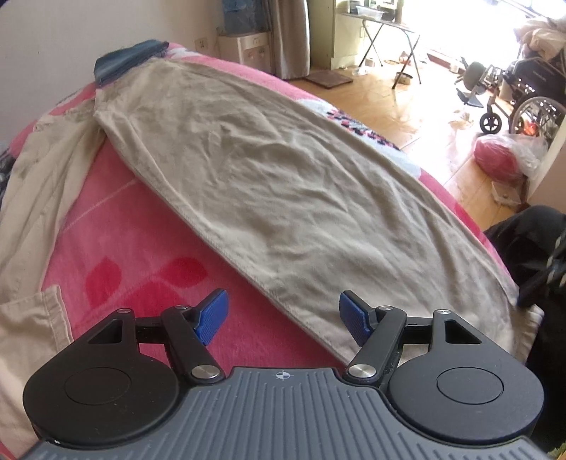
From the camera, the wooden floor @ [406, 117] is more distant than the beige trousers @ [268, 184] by 108 cm.
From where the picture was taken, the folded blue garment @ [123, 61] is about 55 cm away.
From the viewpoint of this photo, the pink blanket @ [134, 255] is 22 cm away.
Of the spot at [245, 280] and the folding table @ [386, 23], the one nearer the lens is the spot at [245, 280].
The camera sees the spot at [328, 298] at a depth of 19 cm.
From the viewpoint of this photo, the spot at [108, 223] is 25 cm away.
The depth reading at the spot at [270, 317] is 19 cm.
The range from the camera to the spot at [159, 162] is 27 cm.
